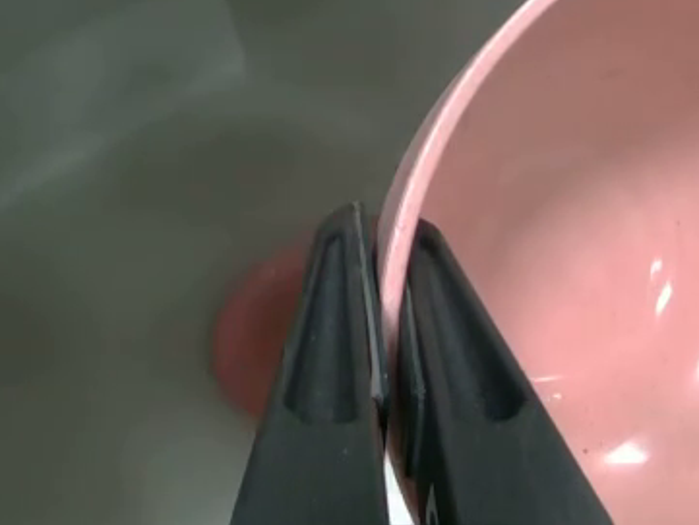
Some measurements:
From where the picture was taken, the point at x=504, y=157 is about 13.0 cm away.
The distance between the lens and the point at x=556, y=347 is 14.9 cm.
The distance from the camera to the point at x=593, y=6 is 11.4 cm.
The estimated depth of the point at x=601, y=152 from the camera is 14.0 cm.
